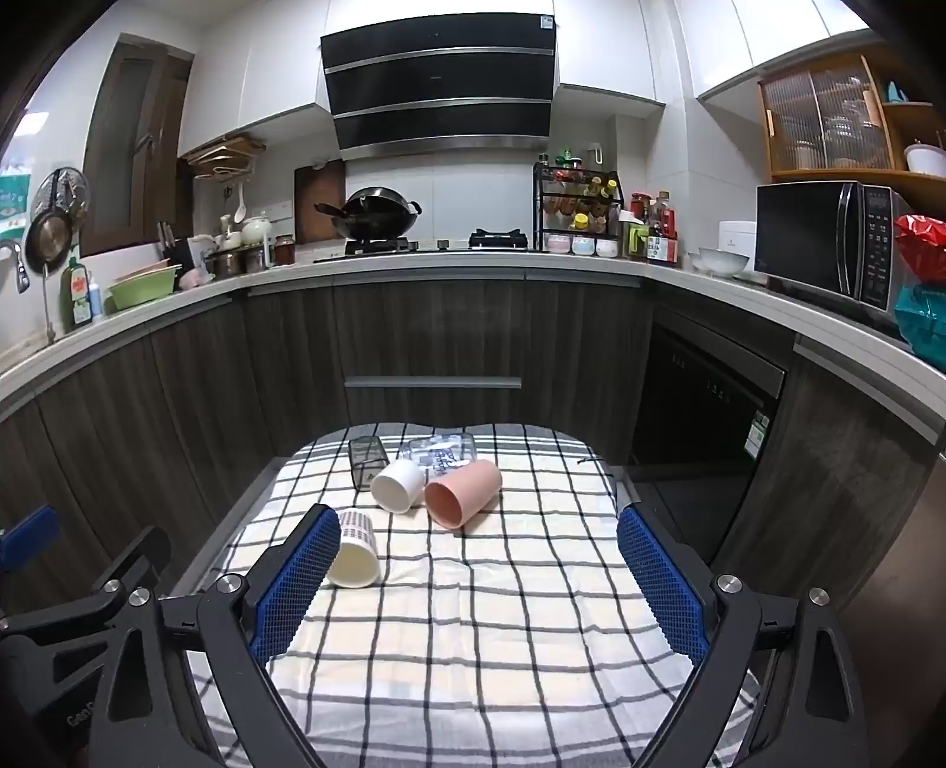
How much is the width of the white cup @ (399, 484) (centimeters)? 6.2 cm.
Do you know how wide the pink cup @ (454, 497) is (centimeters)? 6.6 cm.
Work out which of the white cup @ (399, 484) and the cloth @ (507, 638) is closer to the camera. The cloth.
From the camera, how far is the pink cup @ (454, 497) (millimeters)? 511 mm.
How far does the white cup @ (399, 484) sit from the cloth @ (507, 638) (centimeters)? 25.7 cm.
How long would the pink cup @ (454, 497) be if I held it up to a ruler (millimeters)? 116 mm.
